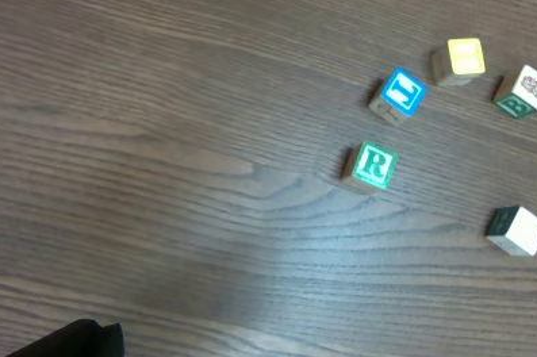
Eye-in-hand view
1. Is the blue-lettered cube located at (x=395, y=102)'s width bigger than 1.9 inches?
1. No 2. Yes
1
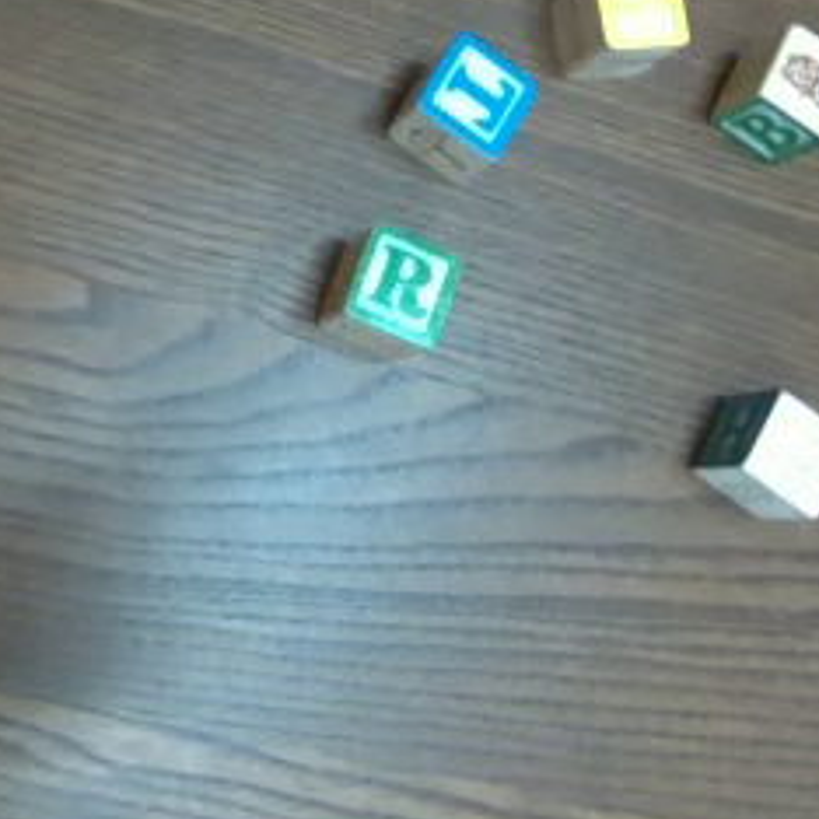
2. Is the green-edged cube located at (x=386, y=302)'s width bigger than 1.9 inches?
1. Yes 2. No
2
